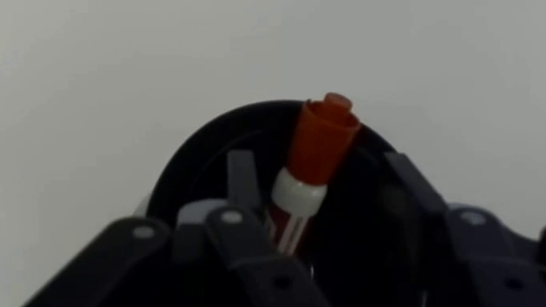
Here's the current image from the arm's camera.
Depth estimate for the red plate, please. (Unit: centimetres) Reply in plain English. I don't see the red plate anywhere in the frame.
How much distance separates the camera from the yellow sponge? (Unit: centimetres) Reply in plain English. I don't see a yellow sponge.
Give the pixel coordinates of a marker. x=321, y=145
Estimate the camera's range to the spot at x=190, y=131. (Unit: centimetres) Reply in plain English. The depth is 28 centimetres.
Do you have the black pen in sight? No
